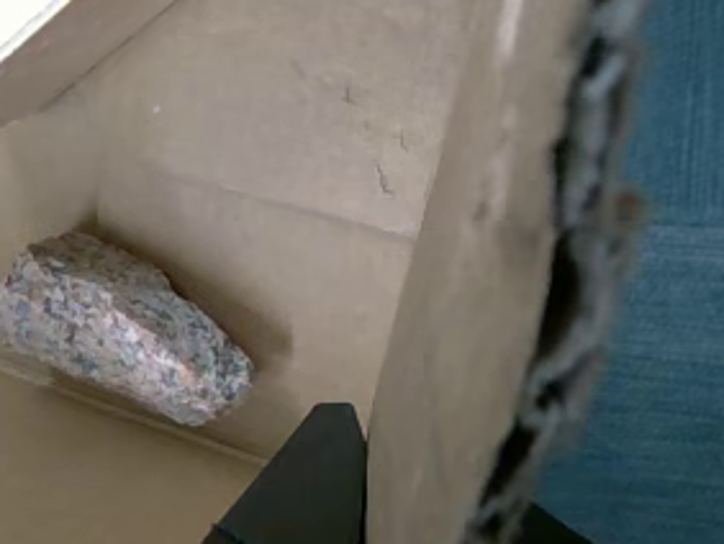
Input: In this picture, how far from the camera is point (658, 109)?
Output: about 24.7 centimetres
Input: Which is farther from the spot the photo was taken from, point (712, 103) or point (324, 478)?
Output: point (712, 103)
Input: distance camera point (720, 234)
Output: about 24.8 centimetres
Input: How far away does point (553, 509) sit from the point where this was shot?
Output: about 27.2 centimetres
